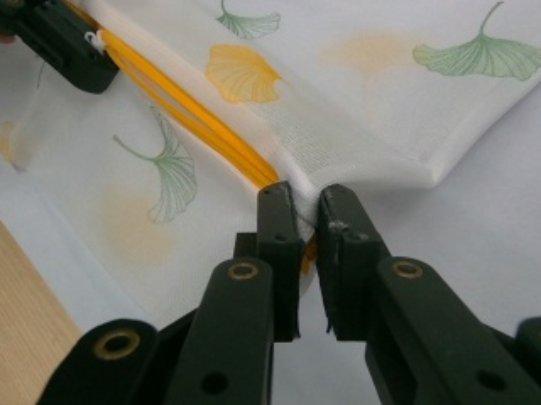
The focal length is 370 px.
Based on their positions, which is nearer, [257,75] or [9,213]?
[257,75]

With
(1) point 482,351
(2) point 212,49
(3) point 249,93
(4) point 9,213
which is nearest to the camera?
(1) point 482,351

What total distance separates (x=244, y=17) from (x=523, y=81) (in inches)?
5.91

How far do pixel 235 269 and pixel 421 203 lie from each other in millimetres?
112

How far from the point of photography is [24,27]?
6.74 inches

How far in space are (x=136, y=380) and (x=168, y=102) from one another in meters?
0.128

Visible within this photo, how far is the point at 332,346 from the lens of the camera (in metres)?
0.148

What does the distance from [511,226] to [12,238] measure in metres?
0.262

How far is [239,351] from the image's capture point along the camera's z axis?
2.07 inches

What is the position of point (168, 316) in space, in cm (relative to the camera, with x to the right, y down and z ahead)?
(-4.6, 5.1, 16.6)

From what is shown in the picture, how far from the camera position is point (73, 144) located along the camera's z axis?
21.2 centimetres

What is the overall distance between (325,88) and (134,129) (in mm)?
106

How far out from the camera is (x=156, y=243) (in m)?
0.180

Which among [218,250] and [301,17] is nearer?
[218,250]

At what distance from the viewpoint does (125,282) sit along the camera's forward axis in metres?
0.178

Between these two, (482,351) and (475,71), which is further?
(475,71)

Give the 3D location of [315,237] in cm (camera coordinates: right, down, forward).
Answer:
(1.3, 1.0, 10.3)

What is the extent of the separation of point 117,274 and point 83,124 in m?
0.093

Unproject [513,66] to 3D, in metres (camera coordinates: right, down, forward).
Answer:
(0.113, -0.063, 0.166)

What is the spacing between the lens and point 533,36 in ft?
0.554

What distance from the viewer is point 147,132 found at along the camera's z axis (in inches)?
7.91

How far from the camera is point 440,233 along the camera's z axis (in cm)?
15.1

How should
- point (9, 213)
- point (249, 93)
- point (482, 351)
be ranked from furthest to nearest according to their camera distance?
point (9, 213), point (249, 93), point (482, 351)
